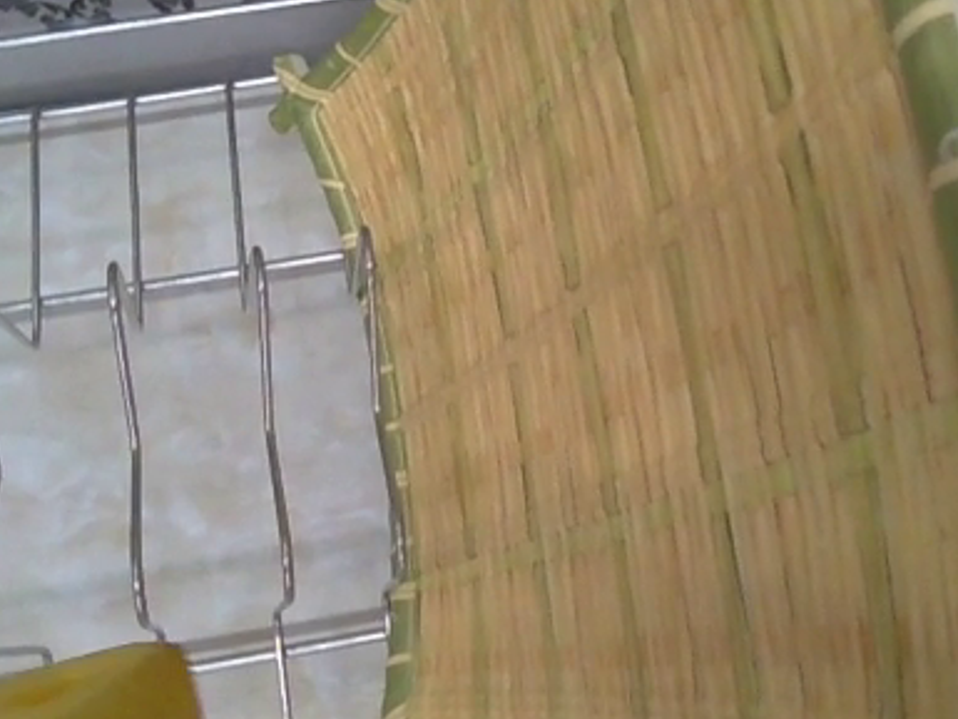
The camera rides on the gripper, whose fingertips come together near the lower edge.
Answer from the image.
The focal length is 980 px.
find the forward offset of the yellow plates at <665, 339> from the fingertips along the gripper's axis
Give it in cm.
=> 6.9 centimeters
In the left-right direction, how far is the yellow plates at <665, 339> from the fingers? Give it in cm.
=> 0.8 centimeters right
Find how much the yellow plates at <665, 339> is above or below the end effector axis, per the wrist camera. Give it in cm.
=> 0.3 centimeters up
